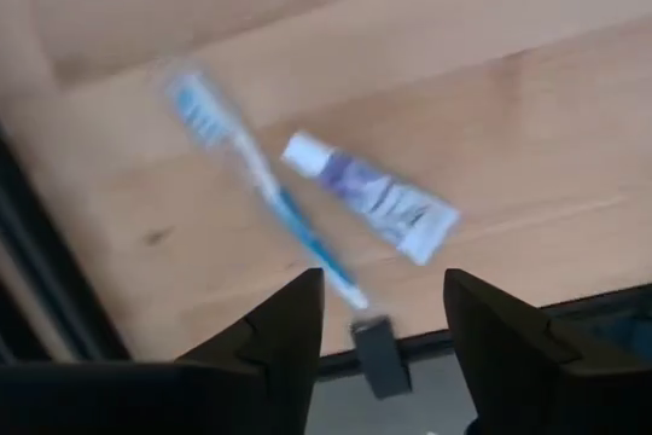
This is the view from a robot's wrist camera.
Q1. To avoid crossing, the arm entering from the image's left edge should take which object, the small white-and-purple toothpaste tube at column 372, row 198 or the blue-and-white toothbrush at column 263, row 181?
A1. the blue-and-white toothbrush

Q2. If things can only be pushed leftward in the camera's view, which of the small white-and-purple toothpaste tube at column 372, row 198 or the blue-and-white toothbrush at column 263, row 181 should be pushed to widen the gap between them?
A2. the blue-and-white toothbrush

